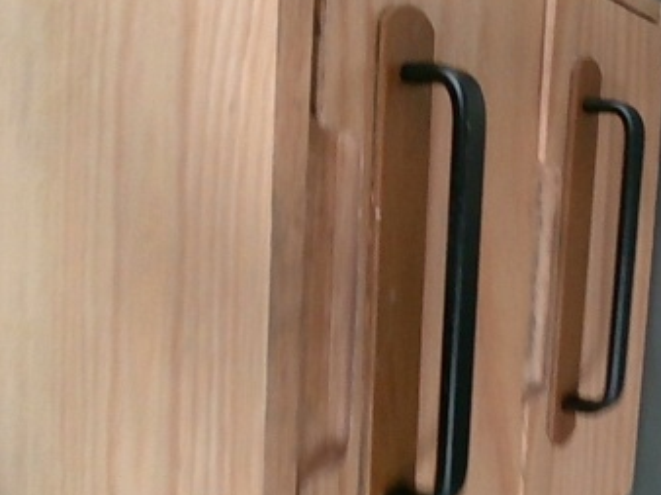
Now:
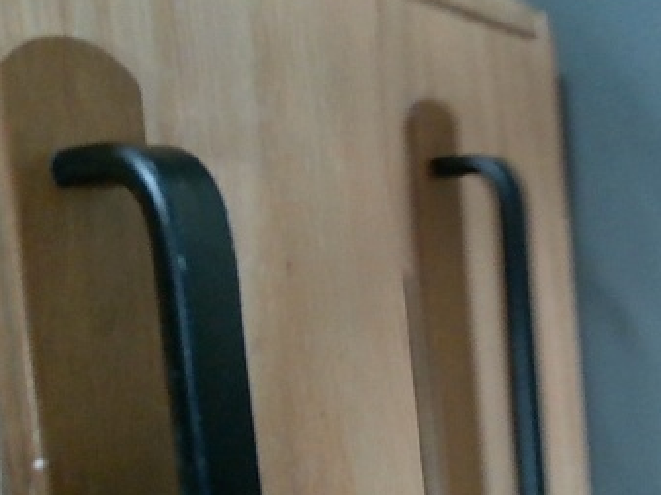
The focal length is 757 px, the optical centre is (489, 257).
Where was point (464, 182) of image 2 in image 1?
[602, 118]
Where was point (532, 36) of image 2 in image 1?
[655, 21]
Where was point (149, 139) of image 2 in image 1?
[454, 62]
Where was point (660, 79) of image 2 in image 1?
out of view
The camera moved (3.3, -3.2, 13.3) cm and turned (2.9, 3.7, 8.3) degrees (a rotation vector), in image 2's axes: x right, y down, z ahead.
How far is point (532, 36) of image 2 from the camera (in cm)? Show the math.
Same point in image 1: (655, 21)
Lens distortion: small
Without the rotation = (655, 21) rotated by (-2.9, -3.7, -8.3) degrees = (571, 47)
Disparity in x = 571 − 532 = 39 px
Pixels from centre = 571 − 489 = 82 px
Depth = (focal length × move right − pixels from centre × move ahead) / disparity = (757 × 3.3 − 82 × 13.3) / 39 = (2498.1 − 1090.6) / 39 = 1407.5 / 39 = 36.1 cm
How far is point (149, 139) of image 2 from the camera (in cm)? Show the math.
Same point in image 1: (454, 62)
Lens distortion: small
Without the rotation = (454, 62) rotated by (-2.9, -3.7, -8.3) degrees = (381, 112)
Disparity in x = 381 − 149 = 232 px
Pixels from centre = 381 − 489 = -108 px
Depth = (focal length × move right − pixels from centre × move ahead) / disparity = (757 × 3.3 − (-108) × 13.3) / 232 = (2498.1 − (-1436.4)) / 232 = 3934.5 / 232 = 17.0 cm
